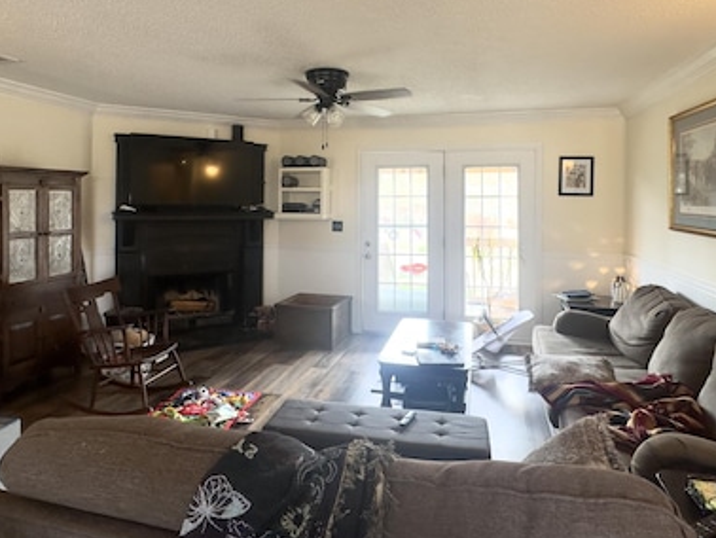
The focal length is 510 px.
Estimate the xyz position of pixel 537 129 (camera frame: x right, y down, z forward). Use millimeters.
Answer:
(1784, -1405, 4945)

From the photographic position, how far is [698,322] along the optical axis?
8.97 ft

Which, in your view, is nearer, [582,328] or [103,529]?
[103,529]

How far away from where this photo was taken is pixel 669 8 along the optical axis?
2.23m

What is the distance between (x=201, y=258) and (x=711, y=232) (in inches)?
166

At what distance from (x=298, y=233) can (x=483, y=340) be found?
8.03 feet

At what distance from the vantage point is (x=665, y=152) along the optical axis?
3727 mm

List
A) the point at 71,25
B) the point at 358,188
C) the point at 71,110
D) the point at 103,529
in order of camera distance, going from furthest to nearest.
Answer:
the point at 358,188 → the point at 71,110 → the point at 71,25 → the point at 103,529

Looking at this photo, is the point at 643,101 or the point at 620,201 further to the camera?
the point at 620,201

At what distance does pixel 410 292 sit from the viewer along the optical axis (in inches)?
218

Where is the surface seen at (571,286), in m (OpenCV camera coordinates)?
(2.09, 0.14, 5.09)

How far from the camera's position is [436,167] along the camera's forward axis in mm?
5232

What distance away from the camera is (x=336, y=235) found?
5.67m

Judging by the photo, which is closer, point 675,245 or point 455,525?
point 455,525

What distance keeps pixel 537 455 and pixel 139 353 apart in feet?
9.80

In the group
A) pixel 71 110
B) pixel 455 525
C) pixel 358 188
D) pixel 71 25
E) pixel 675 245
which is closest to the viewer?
pixel 455 525

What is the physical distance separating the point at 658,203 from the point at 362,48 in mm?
2674

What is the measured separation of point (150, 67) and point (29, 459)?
2786 millimetres

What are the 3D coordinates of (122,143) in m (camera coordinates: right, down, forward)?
(-2.21, -1.20, 4.69)

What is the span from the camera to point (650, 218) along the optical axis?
413 centimetres

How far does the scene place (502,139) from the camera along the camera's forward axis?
16.5ft

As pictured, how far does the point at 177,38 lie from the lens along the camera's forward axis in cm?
268

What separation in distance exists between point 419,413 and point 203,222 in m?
3.33
